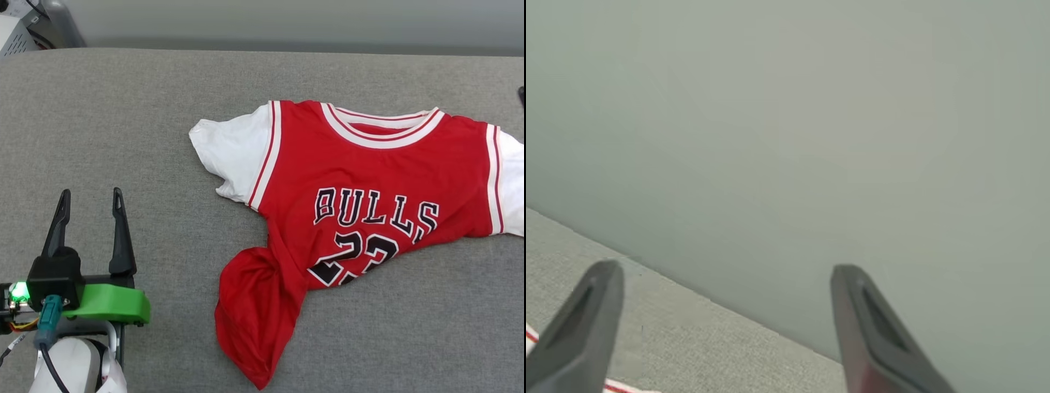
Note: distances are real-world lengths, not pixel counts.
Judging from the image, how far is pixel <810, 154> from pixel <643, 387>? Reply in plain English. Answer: 285 millimetres
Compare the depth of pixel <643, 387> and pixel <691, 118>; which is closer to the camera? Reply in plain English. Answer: Looks like pixel <643, 387>.
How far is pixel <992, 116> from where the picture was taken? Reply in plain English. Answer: I'd say 452 millimetres.
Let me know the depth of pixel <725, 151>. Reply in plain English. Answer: 556 millimetres.
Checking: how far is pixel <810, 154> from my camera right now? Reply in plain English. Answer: 522 millimetres or so.
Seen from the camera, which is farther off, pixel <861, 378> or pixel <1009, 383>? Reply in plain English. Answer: pixel <1009, 383>
